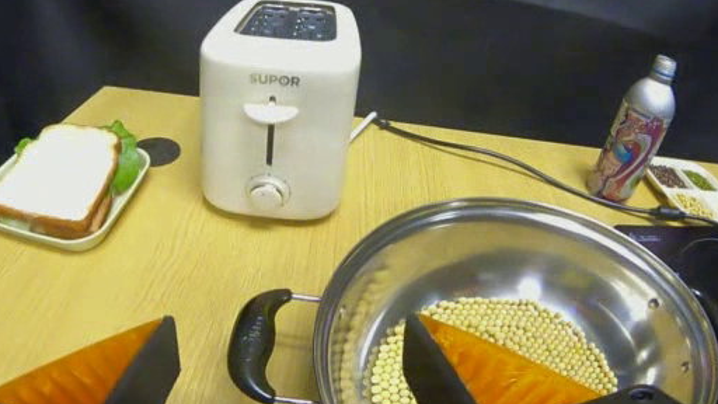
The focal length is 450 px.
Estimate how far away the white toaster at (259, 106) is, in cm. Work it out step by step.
Real size: about 10.7 cm
Opposite edges: (201, 102), (353, 113)
Apparent size = sqrt((353 - 201)^2 + (113 - 102)^2) = 152 px
Distance = focal length * real size / apparent size = 450 * 10.7 / 152 = 31.7 cm
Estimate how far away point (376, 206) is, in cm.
39.1
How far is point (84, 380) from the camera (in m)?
0.095
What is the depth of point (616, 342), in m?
0.235
